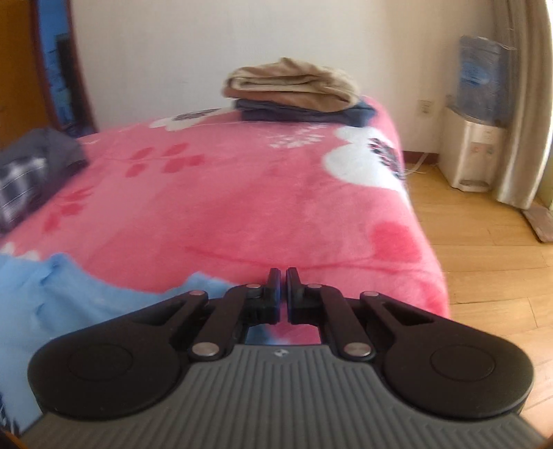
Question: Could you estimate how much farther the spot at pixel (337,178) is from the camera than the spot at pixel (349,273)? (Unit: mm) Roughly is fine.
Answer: 92

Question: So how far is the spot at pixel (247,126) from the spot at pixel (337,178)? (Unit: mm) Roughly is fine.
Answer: 242

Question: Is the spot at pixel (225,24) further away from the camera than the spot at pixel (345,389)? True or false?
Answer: True.

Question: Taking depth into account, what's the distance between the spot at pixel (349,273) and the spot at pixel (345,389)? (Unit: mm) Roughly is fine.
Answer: 124

